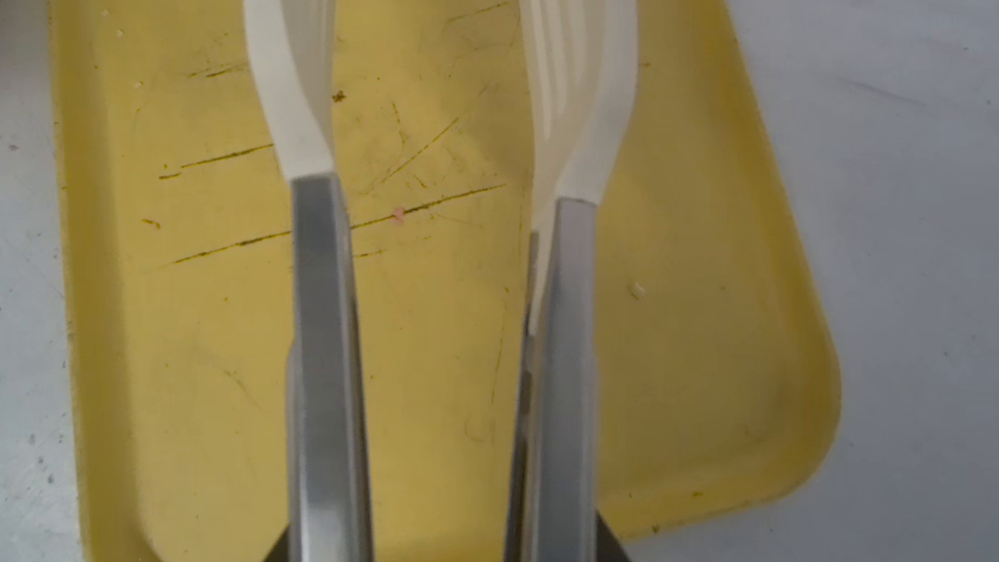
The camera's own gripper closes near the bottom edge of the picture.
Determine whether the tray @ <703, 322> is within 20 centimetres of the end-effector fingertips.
yes
